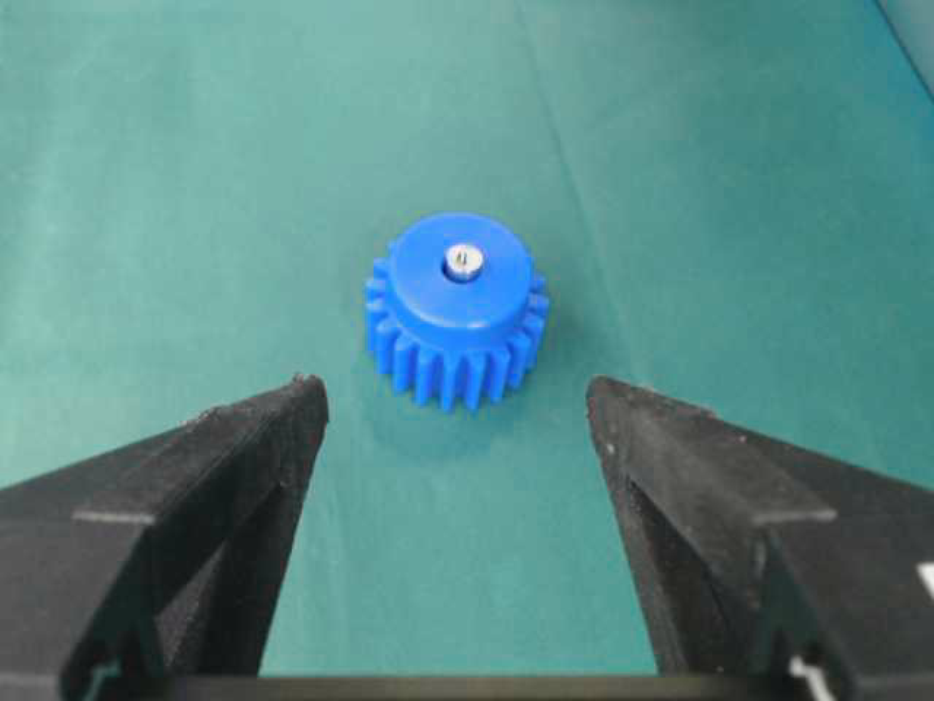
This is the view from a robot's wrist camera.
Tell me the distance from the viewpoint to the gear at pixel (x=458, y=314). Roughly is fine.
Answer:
31 cm.
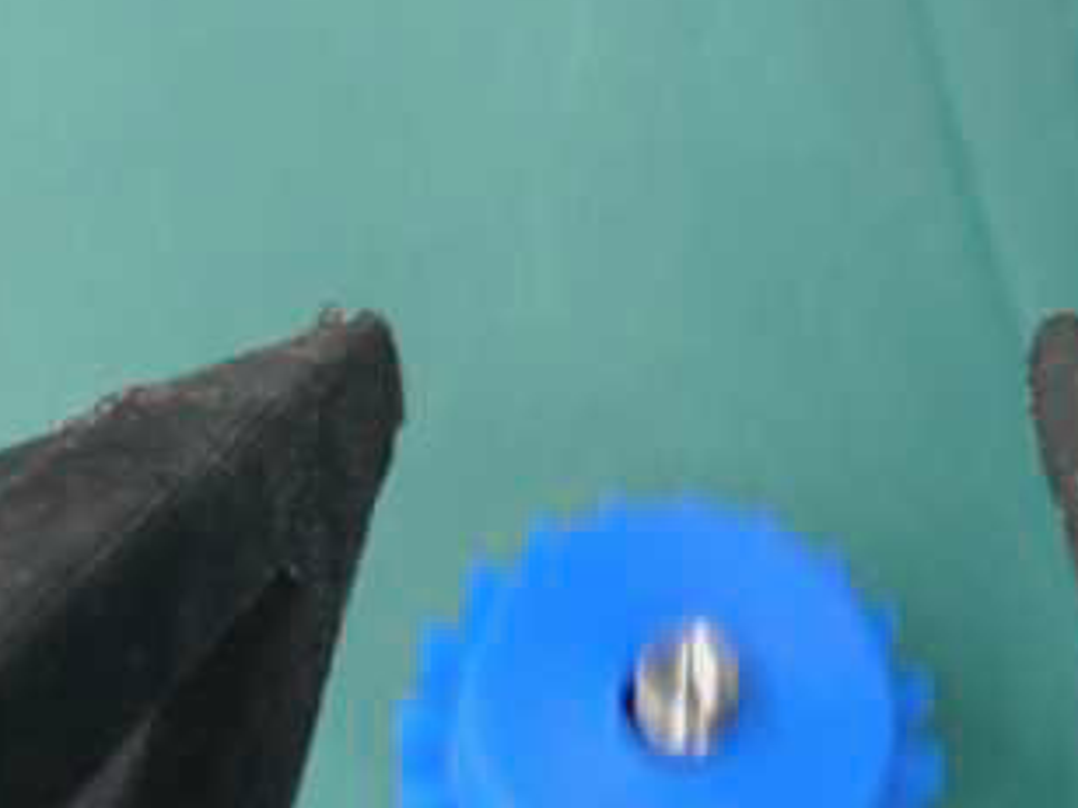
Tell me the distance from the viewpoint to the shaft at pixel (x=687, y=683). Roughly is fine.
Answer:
25 cm.
